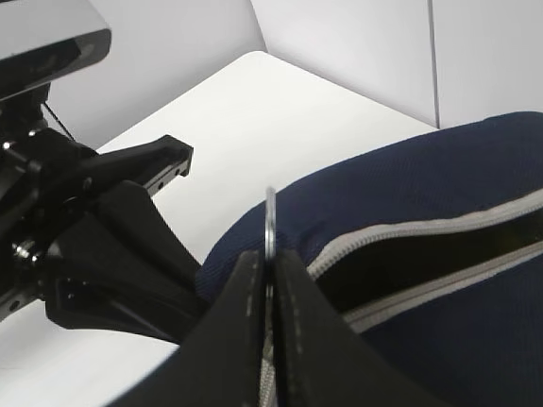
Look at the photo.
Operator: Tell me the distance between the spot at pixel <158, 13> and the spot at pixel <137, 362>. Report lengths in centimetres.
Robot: 57.3
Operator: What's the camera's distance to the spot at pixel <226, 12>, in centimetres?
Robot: 83.3
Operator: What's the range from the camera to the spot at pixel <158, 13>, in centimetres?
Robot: 77.9
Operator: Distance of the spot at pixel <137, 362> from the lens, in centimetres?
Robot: 47.0
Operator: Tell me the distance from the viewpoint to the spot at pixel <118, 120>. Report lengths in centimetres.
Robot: 85.5
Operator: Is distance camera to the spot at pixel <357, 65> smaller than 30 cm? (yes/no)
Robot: No
